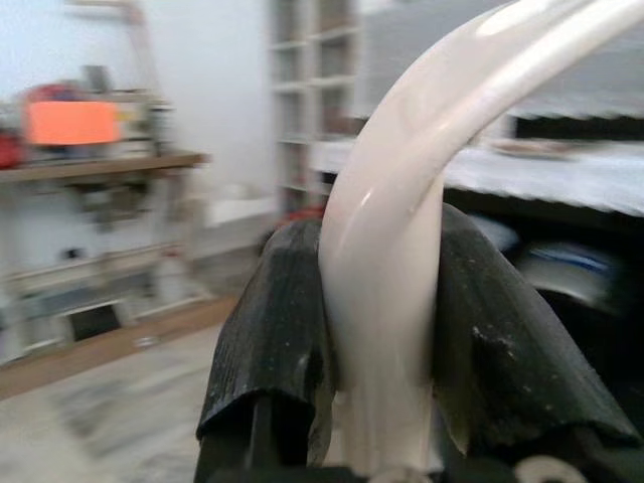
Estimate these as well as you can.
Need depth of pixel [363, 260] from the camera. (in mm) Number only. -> 63
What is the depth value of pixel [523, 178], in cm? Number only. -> 98.3
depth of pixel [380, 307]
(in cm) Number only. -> 6.6
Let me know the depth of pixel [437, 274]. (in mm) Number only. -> 68
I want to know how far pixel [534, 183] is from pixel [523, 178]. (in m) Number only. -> 0.028
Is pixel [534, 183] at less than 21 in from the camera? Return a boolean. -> False
